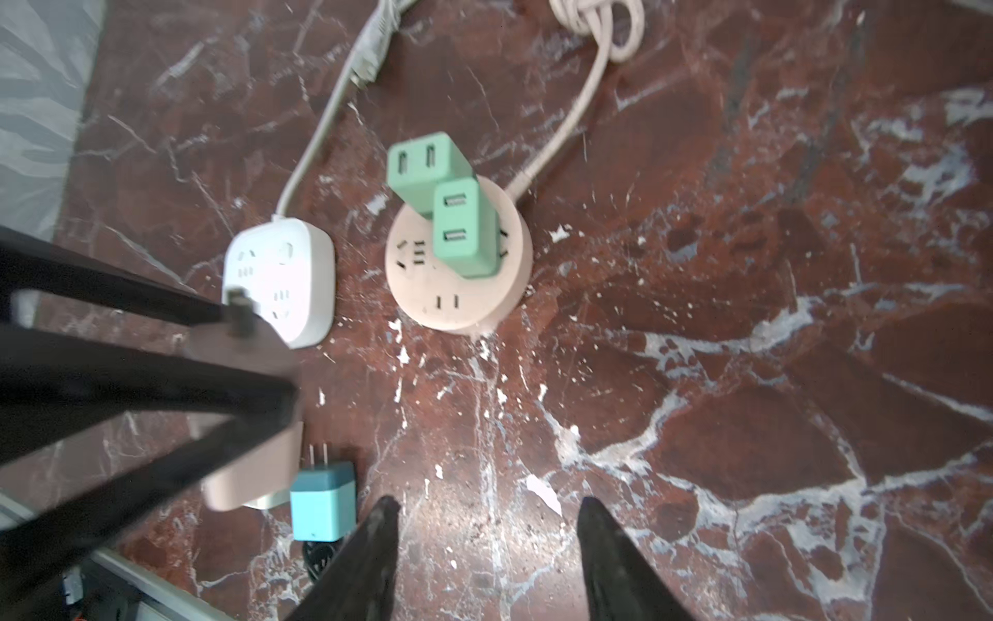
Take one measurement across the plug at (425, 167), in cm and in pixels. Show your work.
Actual size ≈ 4.2 cm
Edges: (399, 195), (452, 140)
Apparent size = √((452 − 399)² + (195 − 140)²) = 76 px
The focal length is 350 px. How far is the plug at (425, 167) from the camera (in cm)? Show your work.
Distance from the camera = focal length × actual size / apparent size = 350 × 4.2 / 76 = 19.3 cm
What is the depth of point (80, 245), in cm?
46.1
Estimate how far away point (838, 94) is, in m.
0.195
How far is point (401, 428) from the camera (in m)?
0.261
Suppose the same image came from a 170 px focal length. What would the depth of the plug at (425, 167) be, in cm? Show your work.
Distance from the camera = focal length × actual size / apparent size = 170 × 4.2 / 76 = 9.4 cm
